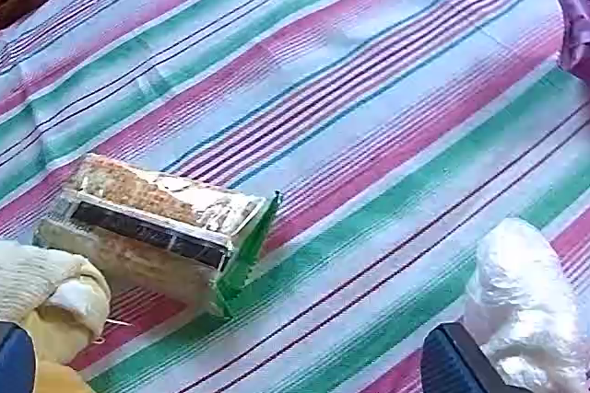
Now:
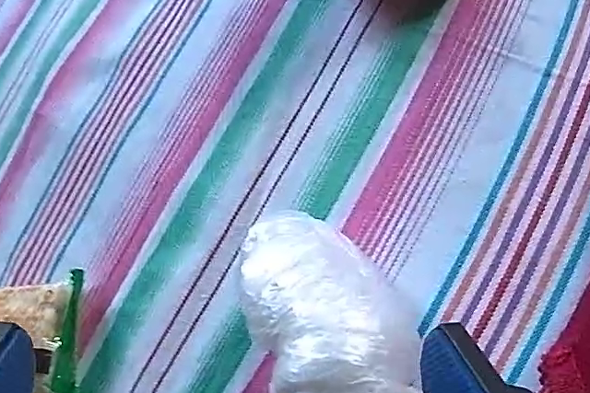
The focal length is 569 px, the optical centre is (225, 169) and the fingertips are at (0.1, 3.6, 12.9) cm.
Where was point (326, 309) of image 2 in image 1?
[557, 300]
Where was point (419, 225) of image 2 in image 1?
[589, 281]
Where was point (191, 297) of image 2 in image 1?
[385, 261]
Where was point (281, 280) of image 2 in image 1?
[525, 267]
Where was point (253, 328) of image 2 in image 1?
[487, 295]
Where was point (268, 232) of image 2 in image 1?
[517, 230]
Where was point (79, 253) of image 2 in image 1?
[272, 182]
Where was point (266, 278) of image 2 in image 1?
[513, 262]
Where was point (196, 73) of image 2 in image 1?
[436, 88]
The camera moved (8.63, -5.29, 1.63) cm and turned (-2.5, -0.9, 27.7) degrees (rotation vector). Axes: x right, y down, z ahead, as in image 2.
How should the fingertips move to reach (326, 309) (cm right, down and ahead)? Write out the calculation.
Match in image 1: (557, 300)
Lens distortion: too large to triangulate
Depth ≈ 13.5 cm
Right of the camera = (x - centre x) * depth / focal length = (326 - 225) * 13.5 / 569 = 2.4 cm
Down from the camera = (y - centre y) * depth / focal length = (309 - 169) * 13.5 / 569 = 3.3 cm
From the fingertips = (right, down, depth) - fingertips = (2.4, 3.3, 13.5) - (0.1, 3.6, 12.9) = (2.3, -0.3, 0.6) cm
Between the fingers? maybe
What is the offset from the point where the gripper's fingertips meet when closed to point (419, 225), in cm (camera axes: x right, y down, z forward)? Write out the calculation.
Match in image 1: (589, 281)
Lens distortion: too large to triangulate
Depth ≈ 16.6 cm
Right of the camera ≈ 5.9 cm
Down from the camera ≈ 1.7 cm
From the fingertips = (right, down, depth) - fingertips = (5.9, 1.7, 16.6) - (0.1, 3.6, 12.9) = (5.8, -1.9, 3.7) cm
Between the fingers? no
